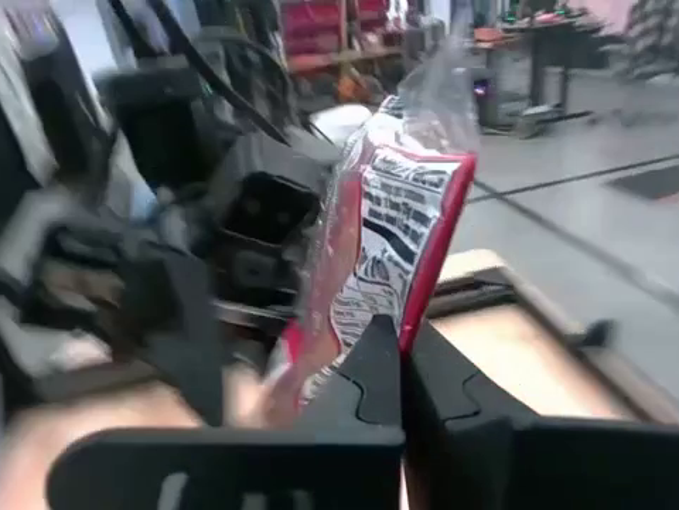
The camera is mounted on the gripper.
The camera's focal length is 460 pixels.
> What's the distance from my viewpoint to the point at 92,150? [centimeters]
It's 165.2 centimeters away.
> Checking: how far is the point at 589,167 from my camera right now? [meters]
I'd say 3.999 meters.
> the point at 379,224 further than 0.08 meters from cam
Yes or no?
Yes.
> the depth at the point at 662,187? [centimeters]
Roughly 356.3 centimeters from the viewpoint.
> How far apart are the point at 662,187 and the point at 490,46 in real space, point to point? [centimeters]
Close to 248.5 centimeters.
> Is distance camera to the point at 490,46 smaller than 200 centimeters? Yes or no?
No.
